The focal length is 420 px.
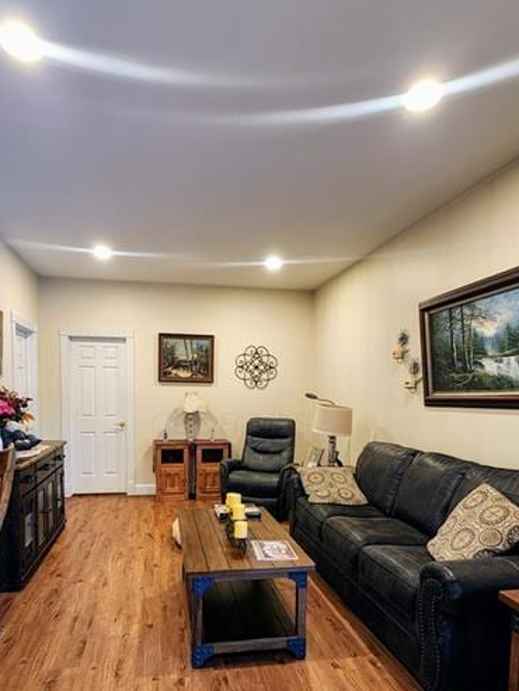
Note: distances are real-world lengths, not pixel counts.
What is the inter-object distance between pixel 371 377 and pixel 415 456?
1271mm

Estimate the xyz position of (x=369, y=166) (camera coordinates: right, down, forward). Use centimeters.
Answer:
(65, -104, 284)

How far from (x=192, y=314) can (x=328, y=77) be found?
374 centimetres

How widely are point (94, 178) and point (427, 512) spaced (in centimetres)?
308

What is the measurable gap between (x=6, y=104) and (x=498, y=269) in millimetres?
2900

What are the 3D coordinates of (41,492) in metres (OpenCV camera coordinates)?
(-1.73, 1.17, 3.04)

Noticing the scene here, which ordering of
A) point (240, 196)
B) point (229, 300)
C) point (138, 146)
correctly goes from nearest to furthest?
point (138, 146)
point (240, 196)
point (229, 300)

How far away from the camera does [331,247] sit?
4.30m

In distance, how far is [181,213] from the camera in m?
3.47

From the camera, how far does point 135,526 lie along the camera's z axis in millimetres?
3906

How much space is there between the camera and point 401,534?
2.56 m

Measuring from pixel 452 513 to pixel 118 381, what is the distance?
4138 mm

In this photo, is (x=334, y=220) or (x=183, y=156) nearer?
(x=183, y=156)

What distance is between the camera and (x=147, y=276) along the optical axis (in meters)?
5.18

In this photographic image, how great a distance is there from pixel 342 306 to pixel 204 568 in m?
3.71

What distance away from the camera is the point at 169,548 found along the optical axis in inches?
132

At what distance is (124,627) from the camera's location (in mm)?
2123

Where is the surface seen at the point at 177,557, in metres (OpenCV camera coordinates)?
(-0.68, 1.76, 3.16)

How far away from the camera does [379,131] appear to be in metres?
2.48

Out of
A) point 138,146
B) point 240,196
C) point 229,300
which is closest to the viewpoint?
point 138,146

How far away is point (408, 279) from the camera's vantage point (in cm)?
381

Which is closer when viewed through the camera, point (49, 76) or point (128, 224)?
point (49, 76)
